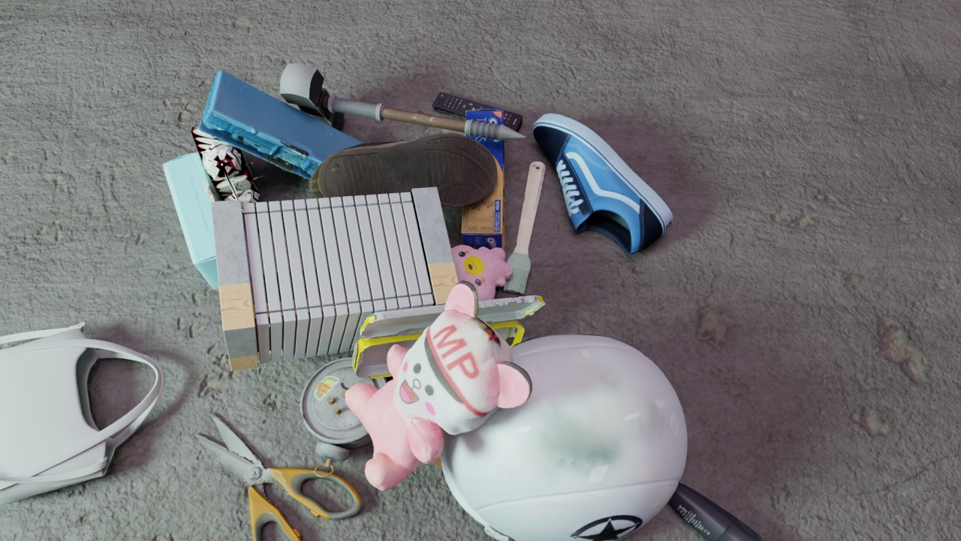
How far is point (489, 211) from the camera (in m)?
0.922
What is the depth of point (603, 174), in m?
0.890
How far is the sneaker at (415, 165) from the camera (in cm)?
88.3
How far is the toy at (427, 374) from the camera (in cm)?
69.3
